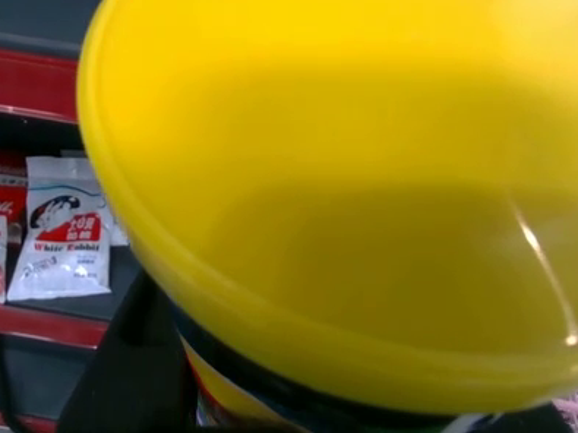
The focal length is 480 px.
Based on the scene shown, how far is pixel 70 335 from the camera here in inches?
24.88

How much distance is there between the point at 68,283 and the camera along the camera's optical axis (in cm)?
62.5

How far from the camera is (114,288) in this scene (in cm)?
64.3

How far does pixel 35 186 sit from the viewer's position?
2.201 ft

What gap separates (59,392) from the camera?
0.927 meters

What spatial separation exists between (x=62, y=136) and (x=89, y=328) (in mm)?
328

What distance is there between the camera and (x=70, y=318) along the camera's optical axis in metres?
0.618

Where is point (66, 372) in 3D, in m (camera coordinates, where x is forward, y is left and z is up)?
(0.949, 0.461, -0.323)

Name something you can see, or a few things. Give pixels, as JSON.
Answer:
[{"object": "yellow-lid can", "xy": [394, 176]}]

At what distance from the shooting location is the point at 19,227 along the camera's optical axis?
0.649m

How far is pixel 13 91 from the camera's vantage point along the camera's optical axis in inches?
11.97

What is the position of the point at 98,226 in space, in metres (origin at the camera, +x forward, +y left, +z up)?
(0.654, 0.269, -0.014)

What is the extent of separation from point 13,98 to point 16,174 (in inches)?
18.15
